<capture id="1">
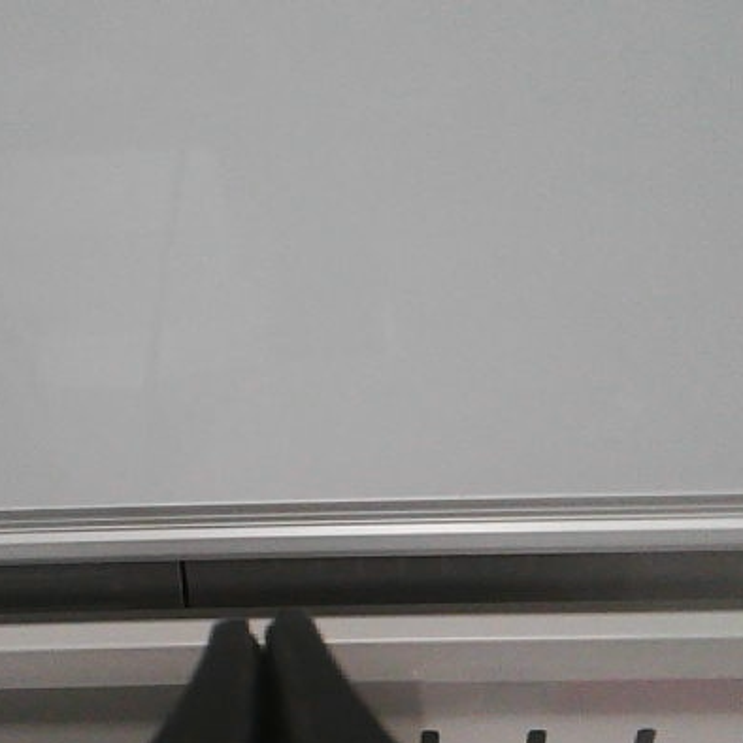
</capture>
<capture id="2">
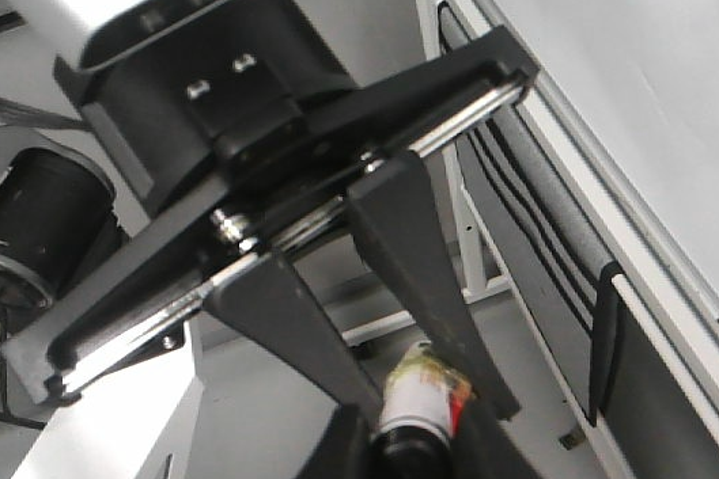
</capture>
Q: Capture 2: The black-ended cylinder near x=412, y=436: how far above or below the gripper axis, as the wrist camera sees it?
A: 0.013 metres up
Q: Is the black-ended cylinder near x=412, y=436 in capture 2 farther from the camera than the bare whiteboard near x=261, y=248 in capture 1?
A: nope
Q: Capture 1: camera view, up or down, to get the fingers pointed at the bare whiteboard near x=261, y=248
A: up
